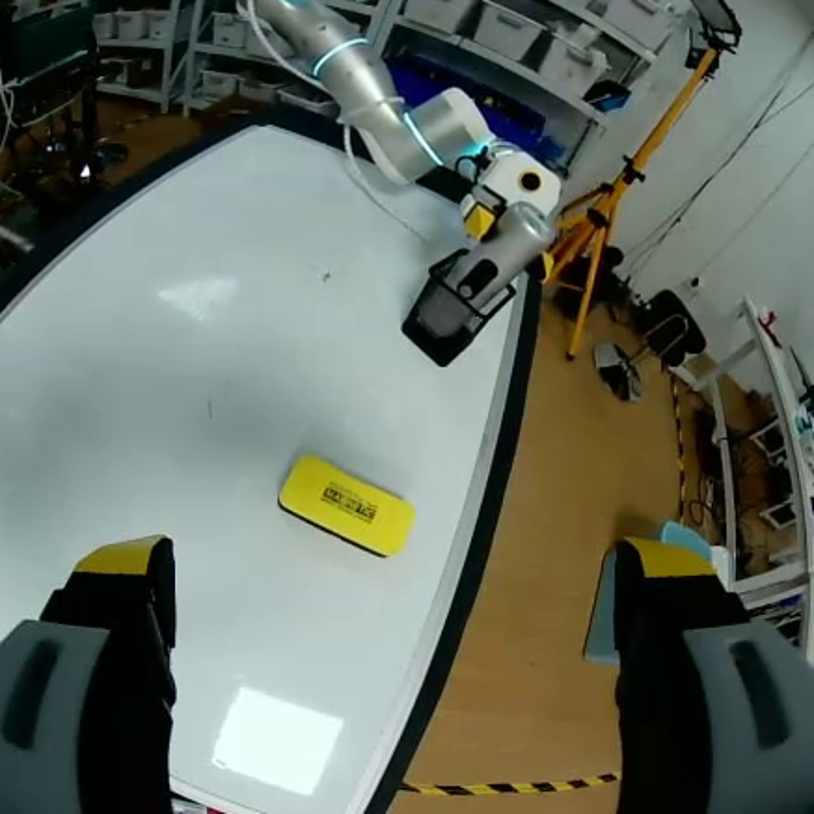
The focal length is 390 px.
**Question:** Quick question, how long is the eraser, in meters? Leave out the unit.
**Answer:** 0.112

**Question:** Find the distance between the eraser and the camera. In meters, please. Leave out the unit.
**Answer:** 0.306

